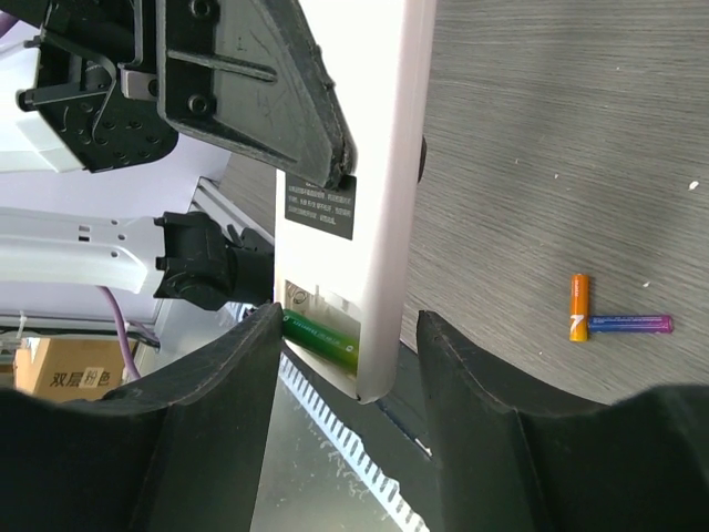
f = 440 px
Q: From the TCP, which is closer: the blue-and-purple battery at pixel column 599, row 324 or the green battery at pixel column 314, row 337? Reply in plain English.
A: That would be the green battery.
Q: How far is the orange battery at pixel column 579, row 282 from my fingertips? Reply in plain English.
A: That's about 0.192 m.
